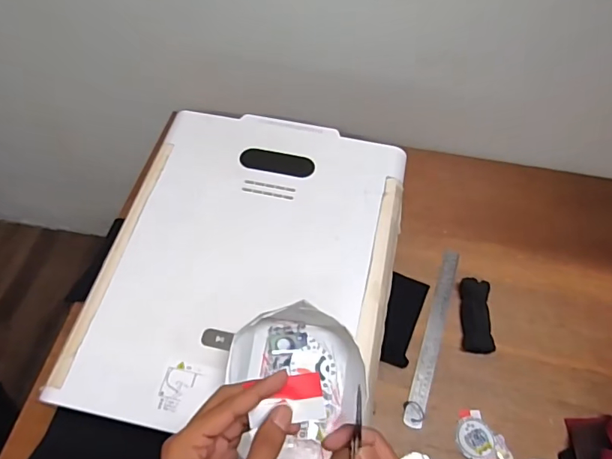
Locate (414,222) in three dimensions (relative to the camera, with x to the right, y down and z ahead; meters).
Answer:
(0.209, -0.014, 0.913)

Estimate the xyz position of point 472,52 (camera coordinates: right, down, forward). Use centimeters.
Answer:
(35.4, -37.9, 101.1)

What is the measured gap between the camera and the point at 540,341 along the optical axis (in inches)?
31.34

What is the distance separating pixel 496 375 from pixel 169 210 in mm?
581

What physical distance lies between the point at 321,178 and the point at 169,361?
0.36 metres

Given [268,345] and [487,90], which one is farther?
[487,90]

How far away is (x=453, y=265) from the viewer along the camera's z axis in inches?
34.17

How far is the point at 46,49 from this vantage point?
195.7cm

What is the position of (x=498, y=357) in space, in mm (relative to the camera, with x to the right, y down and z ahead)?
(316, 210, 776)

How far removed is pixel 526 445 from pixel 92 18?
2.18 metres

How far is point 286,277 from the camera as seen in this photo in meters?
0.67

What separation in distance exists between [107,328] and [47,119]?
68.91 inches

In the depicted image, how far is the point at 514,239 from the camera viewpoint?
35.56 inches

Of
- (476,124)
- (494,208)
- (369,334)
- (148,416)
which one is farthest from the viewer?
(476,124)

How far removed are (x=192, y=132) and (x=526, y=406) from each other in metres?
0.70

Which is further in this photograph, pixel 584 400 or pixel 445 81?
pixel 445 81

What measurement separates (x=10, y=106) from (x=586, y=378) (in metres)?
2.22

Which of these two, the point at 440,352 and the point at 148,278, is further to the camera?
the point at 440,352

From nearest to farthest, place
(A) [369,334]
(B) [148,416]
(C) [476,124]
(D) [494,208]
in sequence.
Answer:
(B) [148,416], (A) [369,334], (D) [494,208], (C) [476,124]

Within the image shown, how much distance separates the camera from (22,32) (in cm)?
189.4

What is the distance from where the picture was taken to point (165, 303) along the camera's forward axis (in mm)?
639

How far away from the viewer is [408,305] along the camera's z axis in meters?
0.82

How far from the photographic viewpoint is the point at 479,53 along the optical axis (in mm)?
1001
